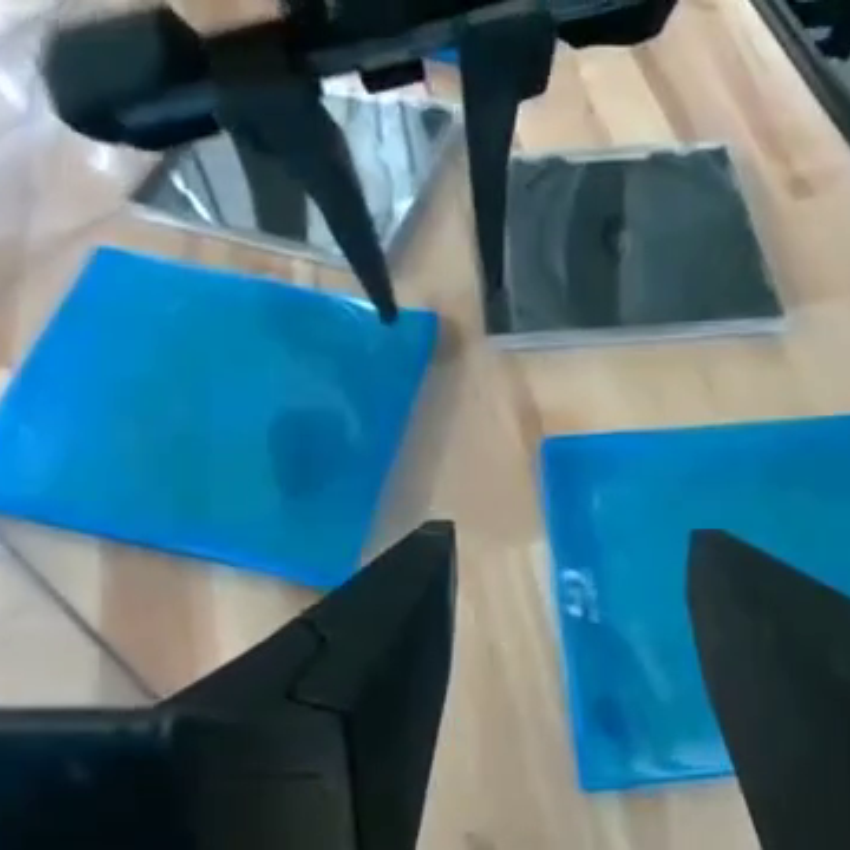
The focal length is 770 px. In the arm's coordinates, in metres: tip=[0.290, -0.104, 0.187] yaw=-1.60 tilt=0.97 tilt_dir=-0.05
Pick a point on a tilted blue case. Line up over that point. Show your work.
Tilted blue case: pixel (206, 437)
Where the gripper would land: (538, 802)
Error right in the picture ≈ -0.140 m
Error up in the picture ≈ 0.139 m
Picture right, in the arm's axes = (cos(yaw), sin(yaw)) = (cos(-1.60), sin(-1.60)) = (-0.029, -1.000)
Picture up, in the arm's axes = (-sin(yaw), cos(yaw)) = (1.000, -0.029)
Move = error right · picture right + error up · picture up = -0.140 · (-0.029, -1.000) + 0.139 · (1.000, -0.029) = (0.143, 0.136) m
Goal = tip + move = (0.290, -0.104) + (0.143, 0.136) = (0.433, 0.032) m
Distance to move = √(0.143² + 0.136²) = 0.197 m
Lined up before moving (within 0.02 m)? 0.197 ≥ 0.02, so no
